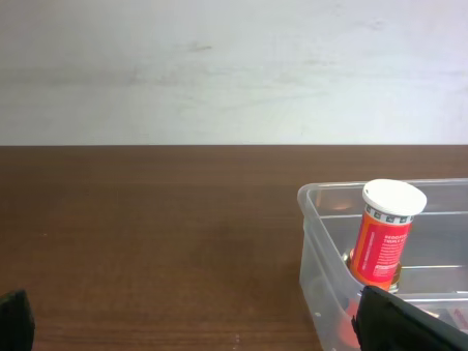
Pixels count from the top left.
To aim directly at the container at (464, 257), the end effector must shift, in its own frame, down.
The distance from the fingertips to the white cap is 162 millimetres.
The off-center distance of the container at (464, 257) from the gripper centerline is 264 millimetres to the right.
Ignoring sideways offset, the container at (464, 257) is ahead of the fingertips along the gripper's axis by 197 millimetres.
